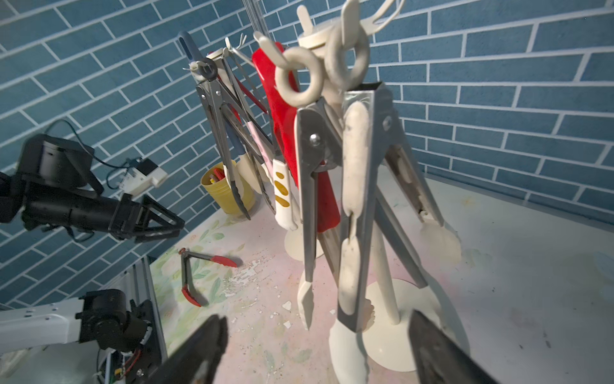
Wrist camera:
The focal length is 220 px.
1. What is the depth value of pixel (137,190)?
Seen from the camera, pixel (137,190) lies at a depth of 38.1 centimeters.
2. Which has the larger distance to the camera, pixel (161,143) or pixel (77,113)?
From the camera's viewpoint, the farther of pixel (161,143) and pixel (77,113) is pixel (161,143).
3. What is the depth value of pixel (128,72)?
The distance from the camera to pixel (128,72) is 57.8 centimeters.
